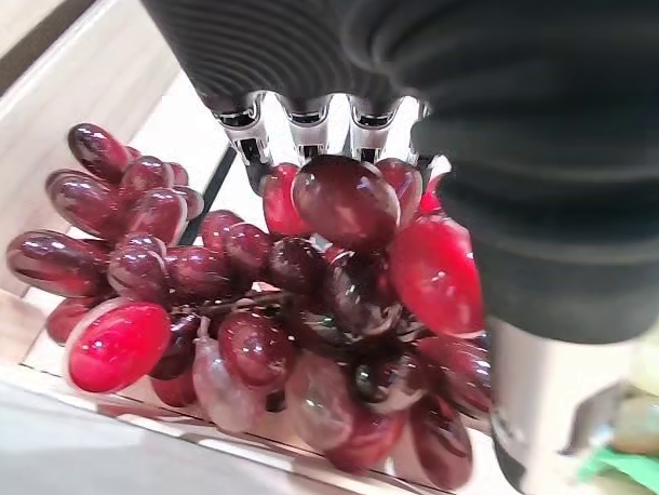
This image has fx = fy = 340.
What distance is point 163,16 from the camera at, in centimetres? 7.2 cm
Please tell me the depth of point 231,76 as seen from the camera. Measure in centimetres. 9.0 cm
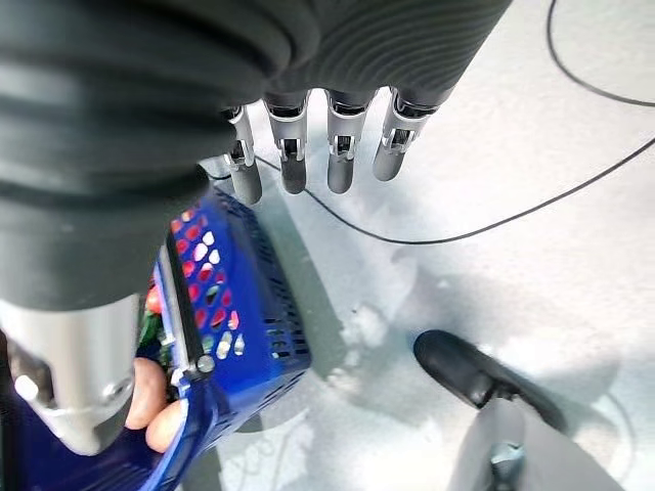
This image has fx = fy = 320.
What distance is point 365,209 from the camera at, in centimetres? 60.2 cm
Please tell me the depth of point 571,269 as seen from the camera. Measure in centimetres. 46.3 cm
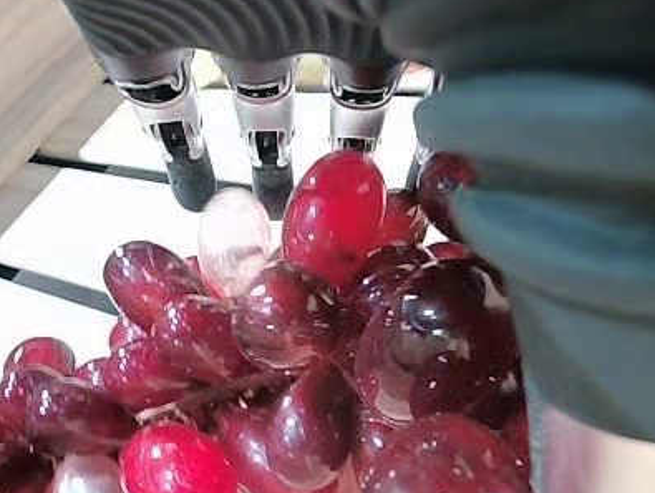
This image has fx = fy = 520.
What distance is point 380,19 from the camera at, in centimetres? 6.3 cm
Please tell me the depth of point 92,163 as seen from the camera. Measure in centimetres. 27.8 cm
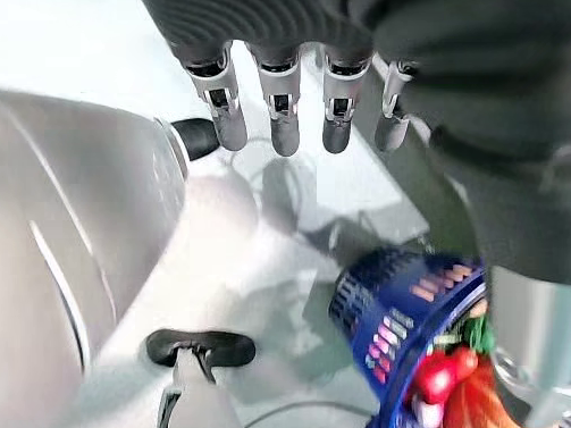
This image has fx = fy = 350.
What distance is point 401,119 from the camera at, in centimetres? 14.9 cm
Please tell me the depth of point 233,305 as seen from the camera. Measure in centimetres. 68.3 cm
